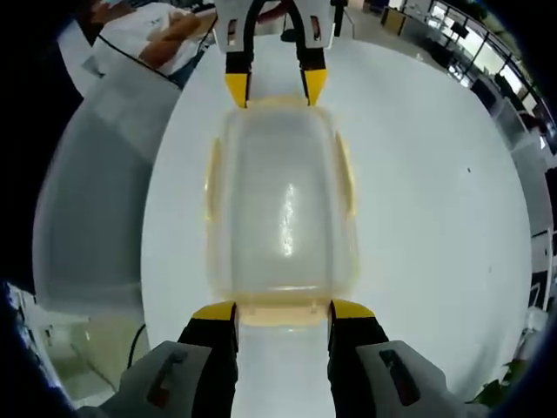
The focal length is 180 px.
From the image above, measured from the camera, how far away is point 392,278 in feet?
0.610

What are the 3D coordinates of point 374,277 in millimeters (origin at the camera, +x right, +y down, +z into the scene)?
(109, 74, 188)

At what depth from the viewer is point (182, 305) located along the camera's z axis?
187 mm

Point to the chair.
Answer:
(96,200)

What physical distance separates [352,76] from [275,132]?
26.4 cm

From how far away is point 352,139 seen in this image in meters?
0.236

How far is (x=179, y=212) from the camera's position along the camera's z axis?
0.217 meters

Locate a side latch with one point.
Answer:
[346,178]

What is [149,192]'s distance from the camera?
22.6 cm

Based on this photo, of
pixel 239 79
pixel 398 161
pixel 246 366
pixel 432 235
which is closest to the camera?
pixel 239 79

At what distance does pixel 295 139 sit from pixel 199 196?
138 mm

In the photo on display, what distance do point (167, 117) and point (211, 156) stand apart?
17.2 cm

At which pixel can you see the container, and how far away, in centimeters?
(284, 209), 17.3 centimeters

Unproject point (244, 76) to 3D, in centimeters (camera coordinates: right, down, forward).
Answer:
(-3.4, -12.7, 13.2)

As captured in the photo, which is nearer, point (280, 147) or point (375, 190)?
point (280, 147)

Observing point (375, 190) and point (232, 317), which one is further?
point (375, 190)

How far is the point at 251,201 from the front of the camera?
0.176 m

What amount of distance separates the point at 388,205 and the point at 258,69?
35.2cm

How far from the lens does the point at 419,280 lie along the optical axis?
18.2cm

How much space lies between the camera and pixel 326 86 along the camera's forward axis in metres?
0.269
